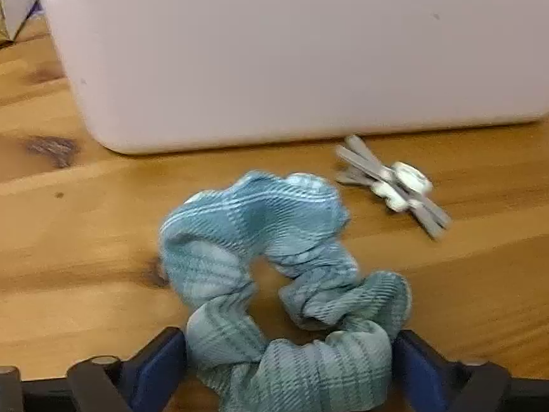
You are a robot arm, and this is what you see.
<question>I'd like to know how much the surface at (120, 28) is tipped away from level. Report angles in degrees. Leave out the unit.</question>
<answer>84</answer>
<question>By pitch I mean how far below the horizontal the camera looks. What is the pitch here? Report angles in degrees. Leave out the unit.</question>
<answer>48</answer>
